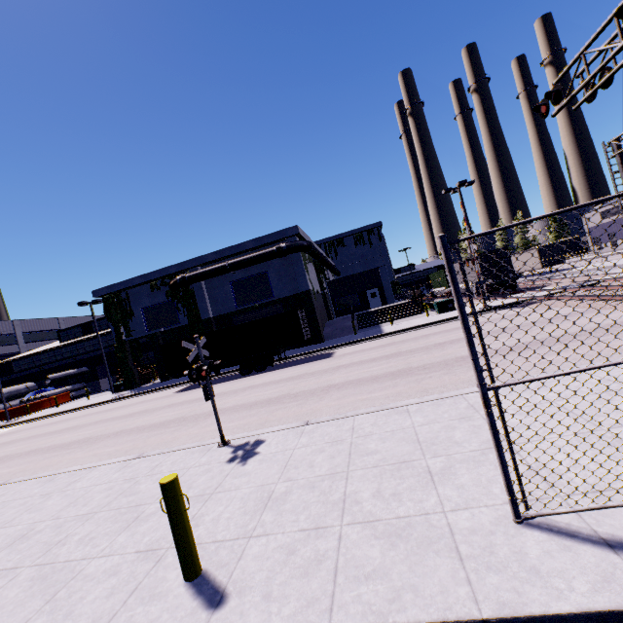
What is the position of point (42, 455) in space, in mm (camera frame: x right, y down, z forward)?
(-11753, 6269, 13602)

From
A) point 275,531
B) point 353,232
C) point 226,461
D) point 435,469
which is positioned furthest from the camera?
point 353,232

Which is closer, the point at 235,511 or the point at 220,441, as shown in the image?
the point at 235,511

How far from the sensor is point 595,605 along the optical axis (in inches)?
91.7

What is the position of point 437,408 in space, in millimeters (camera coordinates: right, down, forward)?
(2727, 2095, 6738)

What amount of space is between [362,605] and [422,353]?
1190 centimetres

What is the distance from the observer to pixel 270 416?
10414mm

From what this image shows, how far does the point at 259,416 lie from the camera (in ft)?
35.3

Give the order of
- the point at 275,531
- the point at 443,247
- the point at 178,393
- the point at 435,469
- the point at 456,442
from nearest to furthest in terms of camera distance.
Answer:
the point at 443,247 < the point at 275,531 < the point at 435,469 < the point at 456,442 < the point at 178,393

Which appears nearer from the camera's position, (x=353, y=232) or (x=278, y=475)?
(x=278, y=475)

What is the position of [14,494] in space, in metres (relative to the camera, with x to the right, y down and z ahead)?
(-8.01, 4.94, 8.39)

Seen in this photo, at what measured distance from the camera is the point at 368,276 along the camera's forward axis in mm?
40938

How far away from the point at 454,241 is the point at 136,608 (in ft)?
17.3

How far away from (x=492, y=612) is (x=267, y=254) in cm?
2644

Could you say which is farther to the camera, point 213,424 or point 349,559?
point 213,424

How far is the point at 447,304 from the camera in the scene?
2605 centimetres

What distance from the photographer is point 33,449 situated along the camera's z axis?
15.4 m

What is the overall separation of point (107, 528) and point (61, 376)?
148 feet

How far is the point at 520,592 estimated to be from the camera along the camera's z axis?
2562 millimetres

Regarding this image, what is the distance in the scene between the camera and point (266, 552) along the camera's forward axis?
378cm

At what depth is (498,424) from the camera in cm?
535

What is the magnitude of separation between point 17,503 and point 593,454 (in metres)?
11.8

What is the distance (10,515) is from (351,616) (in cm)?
859
